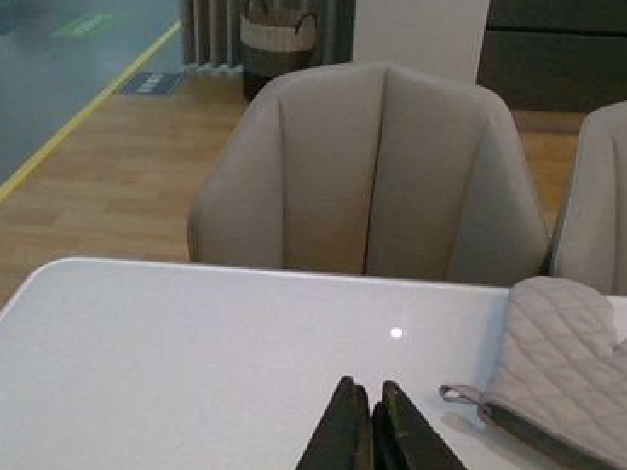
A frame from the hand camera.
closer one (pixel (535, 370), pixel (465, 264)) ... pixel (535, 370)
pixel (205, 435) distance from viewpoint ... 56.0 cm
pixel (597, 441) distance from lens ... 51.8 cm
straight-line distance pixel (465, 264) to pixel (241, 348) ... 37.5 cm
